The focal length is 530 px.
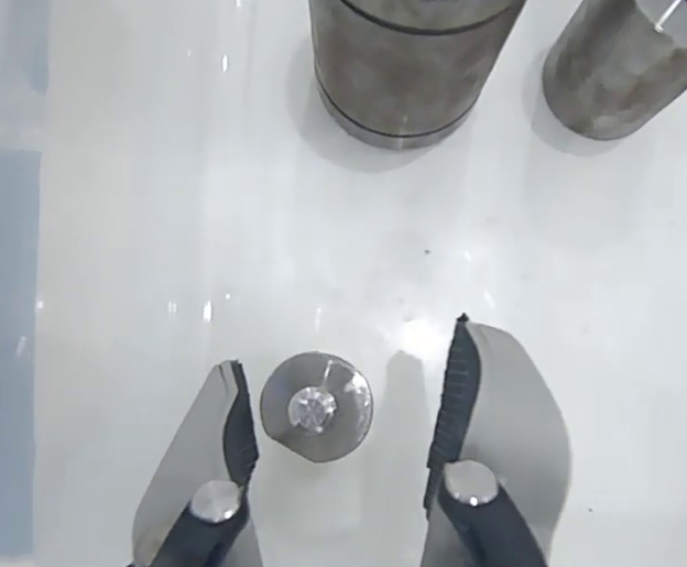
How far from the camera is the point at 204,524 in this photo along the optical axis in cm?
8.0

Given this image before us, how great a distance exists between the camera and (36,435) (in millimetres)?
156

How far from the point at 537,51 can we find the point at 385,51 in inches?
3.11

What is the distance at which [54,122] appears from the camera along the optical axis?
0.17 metres

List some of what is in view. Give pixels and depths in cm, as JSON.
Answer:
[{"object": "bore", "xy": [657, 21], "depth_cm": 12.3}]

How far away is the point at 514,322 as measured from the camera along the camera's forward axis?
16.3cm

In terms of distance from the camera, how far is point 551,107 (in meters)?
0.17

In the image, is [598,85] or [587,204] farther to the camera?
[587,204]

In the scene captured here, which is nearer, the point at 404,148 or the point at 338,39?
the point at 338,39

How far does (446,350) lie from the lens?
0.532ft

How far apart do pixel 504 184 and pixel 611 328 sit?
57 mm

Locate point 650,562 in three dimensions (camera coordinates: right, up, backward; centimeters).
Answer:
(9.8, -8.9, -15.3)

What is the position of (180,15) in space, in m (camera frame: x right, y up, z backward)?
(-0.052, 0.082, -0.176)

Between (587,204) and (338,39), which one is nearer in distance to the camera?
(338,39)

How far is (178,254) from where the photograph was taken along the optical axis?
0.543 feet

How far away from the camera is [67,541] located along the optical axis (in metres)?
0.15

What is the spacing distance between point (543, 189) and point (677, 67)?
0.05 m

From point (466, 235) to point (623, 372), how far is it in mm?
67
